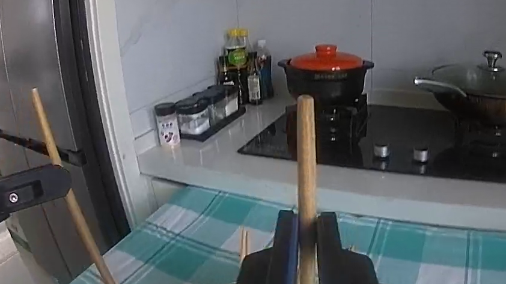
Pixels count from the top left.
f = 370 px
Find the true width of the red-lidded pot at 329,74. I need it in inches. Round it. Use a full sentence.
The real-world width of the red-lidded pot at 329,74 is close to 6 inches.
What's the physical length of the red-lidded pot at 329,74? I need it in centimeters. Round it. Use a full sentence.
The estimated length of the red-lidded pot at 329,74 is 23 centimeters.
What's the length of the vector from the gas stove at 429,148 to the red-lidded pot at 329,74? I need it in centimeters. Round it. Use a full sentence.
A straight line from the gas stove at 429,148 to the red-lidded pot at 329,74 would be 30 centimeters long.
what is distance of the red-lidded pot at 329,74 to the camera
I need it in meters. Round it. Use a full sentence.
The estimated depth of the red-lidded pot at 329,74 from the camera is 0.88 meters.
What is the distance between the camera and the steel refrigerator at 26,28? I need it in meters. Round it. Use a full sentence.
The steel refrigerator at 26,28 appears at a camera distance of 0.83 meters.
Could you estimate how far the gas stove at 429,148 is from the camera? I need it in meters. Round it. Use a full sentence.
The estimated depth of the gas stove at 429,148 from the camera is 0.84 meters.
